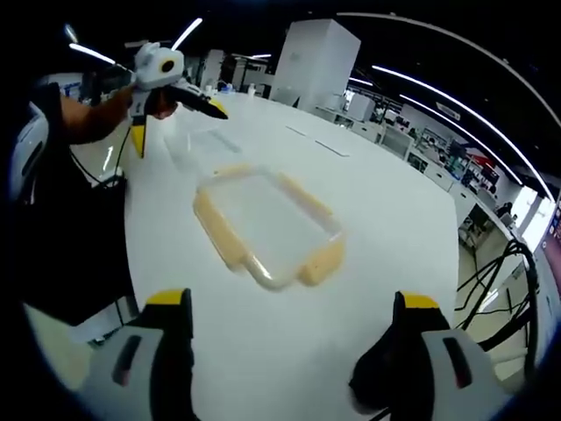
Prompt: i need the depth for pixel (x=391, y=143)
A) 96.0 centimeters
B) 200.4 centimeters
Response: B

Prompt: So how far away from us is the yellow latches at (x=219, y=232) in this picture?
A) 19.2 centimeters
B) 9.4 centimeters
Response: A

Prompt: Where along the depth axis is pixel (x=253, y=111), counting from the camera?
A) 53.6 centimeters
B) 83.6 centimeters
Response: B

